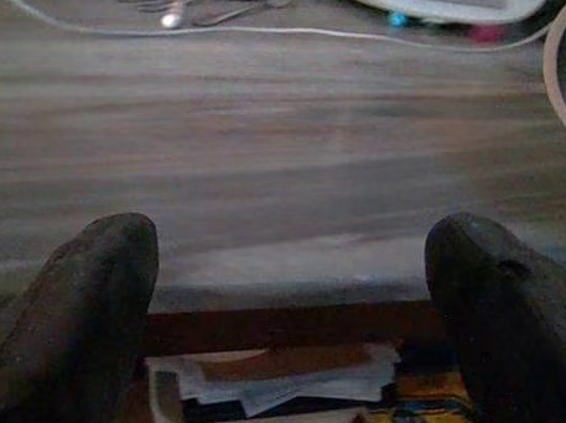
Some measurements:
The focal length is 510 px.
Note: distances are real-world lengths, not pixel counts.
| Euclidean distance the spot at pixel x=349, y=187 to the spot at pixel x=300, y=287 | 7.9 cm |
| closer to camera (the spot at pixel x=349, y=187 vs the spot at pixel x=258, y=252) | the spot at pixel x=258, y=252 |
| front-most of the spot at pixel x=378, y=364, the spot at pixel x=311, y=208 | the spot at pixel x=311, y=208 |
| true distance the spot at pixel x=311, y=208 to the spot at pixel x=414, y=141 | 10.6 cm |
